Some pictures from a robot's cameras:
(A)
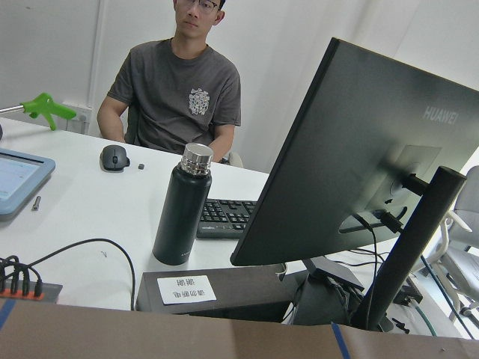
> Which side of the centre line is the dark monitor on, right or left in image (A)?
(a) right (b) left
a
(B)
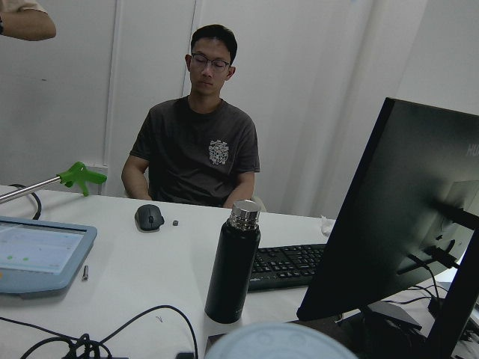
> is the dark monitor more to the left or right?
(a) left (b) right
b
